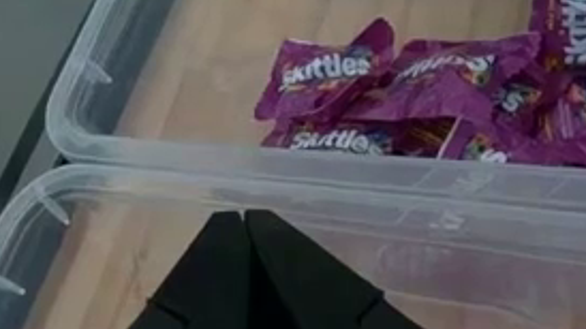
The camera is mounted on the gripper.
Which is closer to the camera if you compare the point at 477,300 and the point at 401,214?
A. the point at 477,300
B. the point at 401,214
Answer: B. the point at 401,214
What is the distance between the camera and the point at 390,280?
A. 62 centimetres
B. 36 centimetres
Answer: B. 36 centimetres
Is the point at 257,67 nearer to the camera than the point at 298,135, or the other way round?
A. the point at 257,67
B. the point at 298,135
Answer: B. the point at 298,135
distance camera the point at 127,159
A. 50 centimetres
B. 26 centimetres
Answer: B. 26 centimetres
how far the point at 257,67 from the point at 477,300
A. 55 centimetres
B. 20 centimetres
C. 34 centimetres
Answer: B. 20 centimetres
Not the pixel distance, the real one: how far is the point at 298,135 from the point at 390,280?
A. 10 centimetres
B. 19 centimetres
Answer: A. 10 centimetres
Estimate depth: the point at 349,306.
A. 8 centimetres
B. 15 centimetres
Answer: A. 8 centimetres
